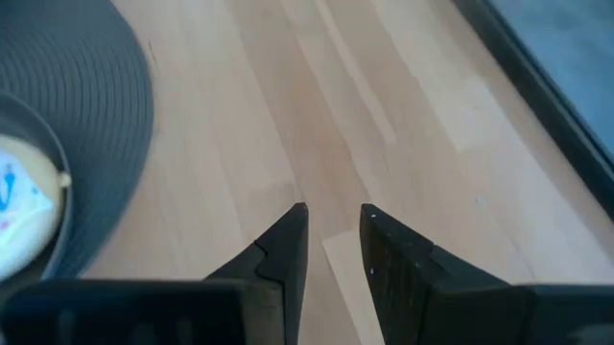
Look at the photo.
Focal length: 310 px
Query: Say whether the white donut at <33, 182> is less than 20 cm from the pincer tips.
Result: Yes.
